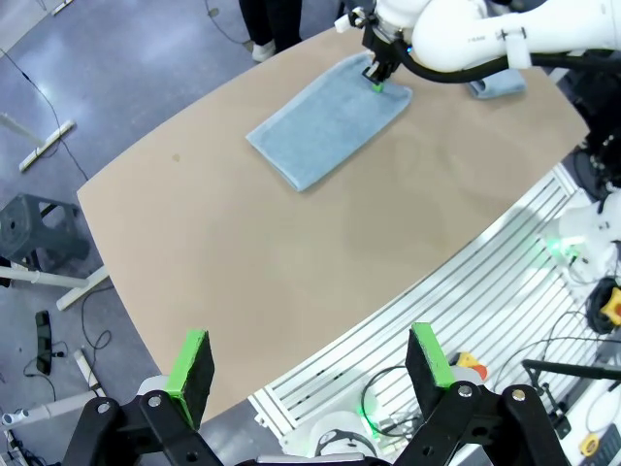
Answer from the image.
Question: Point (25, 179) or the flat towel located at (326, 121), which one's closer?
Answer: I'd say the flat towel located at (326, 121).

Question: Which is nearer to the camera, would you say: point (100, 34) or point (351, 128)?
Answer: Going with point (351, 128).

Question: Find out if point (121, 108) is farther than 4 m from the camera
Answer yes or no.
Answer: no

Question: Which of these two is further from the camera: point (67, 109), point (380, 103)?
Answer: Point (67, 109) lies farther out.

